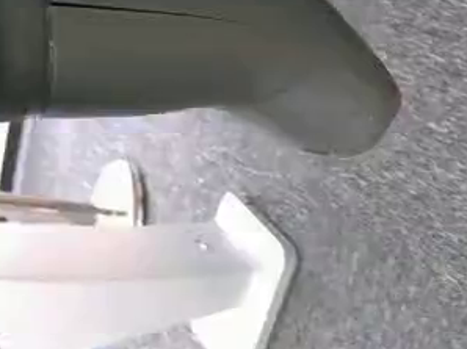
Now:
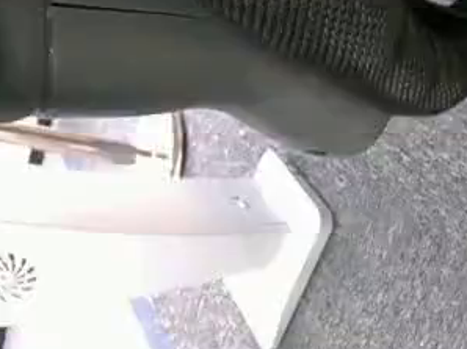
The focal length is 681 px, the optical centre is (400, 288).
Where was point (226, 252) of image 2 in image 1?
[193, 295]
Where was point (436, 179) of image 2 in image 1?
[394, 199]
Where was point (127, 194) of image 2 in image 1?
[91, 244]
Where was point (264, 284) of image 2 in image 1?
[232, 326]
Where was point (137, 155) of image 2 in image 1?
[97, 215]
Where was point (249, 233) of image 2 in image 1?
[215, 274]
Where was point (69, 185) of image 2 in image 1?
[34, 240]
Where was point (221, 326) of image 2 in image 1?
out of view
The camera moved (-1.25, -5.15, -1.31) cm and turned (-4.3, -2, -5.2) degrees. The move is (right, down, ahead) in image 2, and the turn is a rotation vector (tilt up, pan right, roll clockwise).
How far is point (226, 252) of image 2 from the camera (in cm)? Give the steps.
Same point in image 1: (193, 295)
Lens distortion: small
With the camera's turn undone = (193, 295) rotated by (4.3, 2, 5.2) degrees = (221, 226)
Disparity in y = 226 - 252 = -26 px
Pixels from centre = 226 - 288 = -62 px
Depth = (focal length × move down - pixels from centre × move ahead) / disparity = (681 × (-5.15) - (-62) × (-1.31)) / (-26) = (-3507.15 - 81.22) / (-26) = -3588.37 / (-26) = 138.0 cm
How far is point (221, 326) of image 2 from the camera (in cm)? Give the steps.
Same point in image 1: out of view, so can't triangulate
Depth by eye ≈ 183.7 cm
